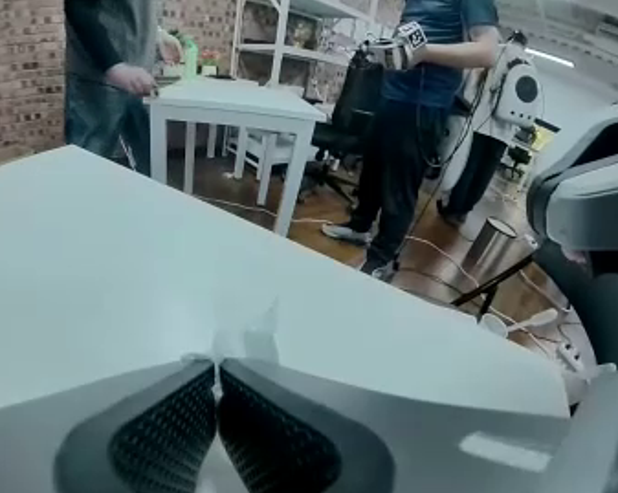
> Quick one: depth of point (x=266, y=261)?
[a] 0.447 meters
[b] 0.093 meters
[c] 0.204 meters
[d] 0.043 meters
c
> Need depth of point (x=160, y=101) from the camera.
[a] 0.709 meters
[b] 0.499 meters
a
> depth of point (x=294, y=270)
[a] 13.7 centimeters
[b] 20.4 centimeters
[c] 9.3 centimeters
b
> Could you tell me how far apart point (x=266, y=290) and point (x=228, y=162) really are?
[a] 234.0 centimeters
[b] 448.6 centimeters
a
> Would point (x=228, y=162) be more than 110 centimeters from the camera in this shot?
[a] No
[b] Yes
b
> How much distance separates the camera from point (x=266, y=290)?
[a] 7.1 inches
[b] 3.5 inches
a
